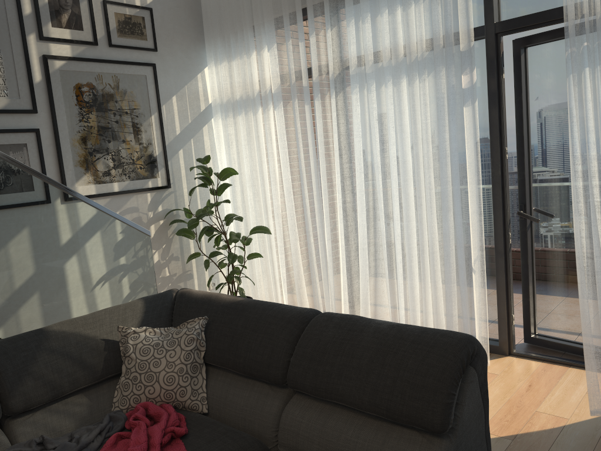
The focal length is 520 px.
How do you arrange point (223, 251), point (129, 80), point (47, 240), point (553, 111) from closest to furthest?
point (47, 240) → point (553, 111) → point (129, 80) → point (223, 251)

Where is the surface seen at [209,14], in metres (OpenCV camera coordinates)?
(-0.75, -1.73, 4.29)

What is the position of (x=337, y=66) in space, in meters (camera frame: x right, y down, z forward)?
(0.26, -1.11, 3.64)

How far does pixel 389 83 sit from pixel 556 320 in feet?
6.09

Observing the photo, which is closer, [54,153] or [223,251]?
[54,153]

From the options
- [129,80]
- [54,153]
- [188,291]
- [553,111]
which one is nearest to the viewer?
[188,291]

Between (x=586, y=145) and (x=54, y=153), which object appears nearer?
(x=586, y=145)

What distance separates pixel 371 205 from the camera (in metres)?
3.65

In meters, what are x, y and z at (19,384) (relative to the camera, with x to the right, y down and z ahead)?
(-1.06, 0.60, 1.97)

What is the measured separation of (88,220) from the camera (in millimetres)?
2562

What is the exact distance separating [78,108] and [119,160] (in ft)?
1.50

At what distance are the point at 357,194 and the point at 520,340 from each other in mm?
1497

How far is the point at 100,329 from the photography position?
7.51 feet

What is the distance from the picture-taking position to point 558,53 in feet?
10.1

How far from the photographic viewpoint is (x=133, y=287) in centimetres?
275

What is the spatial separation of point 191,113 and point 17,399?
294 centimetres

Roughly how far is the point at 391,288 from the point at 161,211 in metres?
1.94

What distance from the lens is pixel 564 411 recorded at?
2613 millimetres

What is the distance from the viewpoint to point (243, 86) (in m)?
4.17

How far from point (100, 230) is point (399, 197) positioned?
1876mm

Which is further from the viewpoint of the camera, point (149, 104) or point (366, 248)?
point (149, 104)

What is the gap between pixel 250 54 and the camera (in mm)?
4071

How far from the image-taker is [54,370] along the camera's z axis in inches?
81.5
